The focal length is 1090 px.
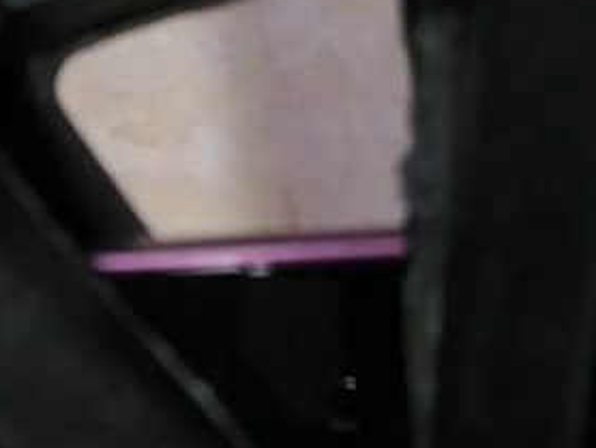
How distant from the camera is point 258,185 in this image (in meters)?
0.29

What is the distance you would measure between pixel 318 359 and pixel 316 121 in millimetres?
234

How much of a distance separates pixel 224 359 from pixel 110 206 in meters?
0.02

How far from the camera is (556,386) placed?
0.224 feet

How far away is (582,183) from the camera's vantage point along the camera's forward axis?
63 mm

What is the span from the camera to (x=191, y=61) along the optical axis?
306mm

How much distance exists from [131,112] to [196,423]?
226 mm

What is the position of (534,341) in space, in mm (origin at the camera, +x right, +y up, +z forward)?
(15, -7, 67)

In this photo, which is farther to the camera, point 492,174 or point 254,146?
point 254,146

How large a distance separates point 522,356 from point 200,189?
22.5cm

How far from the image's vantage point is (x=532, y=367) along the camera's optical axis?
6.8 cm

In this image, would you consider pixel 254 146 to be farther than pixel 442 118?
Yes

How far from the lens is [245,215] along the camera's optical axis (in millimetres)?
290

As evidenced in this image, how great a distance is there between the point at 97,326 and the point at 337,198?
0.768 feet

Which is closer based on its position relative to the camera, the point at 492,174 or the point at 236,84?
the point at 492,174

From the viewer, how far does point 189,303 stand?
80 mm

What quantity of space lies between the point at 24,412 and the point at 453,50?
34 mm

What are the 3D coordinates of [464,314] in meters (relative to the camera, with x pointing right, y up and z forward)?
(0.010, -0.005, 0.066)

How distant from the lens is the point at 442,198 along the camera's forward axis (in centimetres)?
6.6

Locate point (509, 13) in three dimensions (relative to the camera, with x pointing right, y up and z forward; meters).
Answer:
(0.011, 0.011, 0.058)

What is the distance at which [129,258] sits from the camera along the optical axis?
0.08m
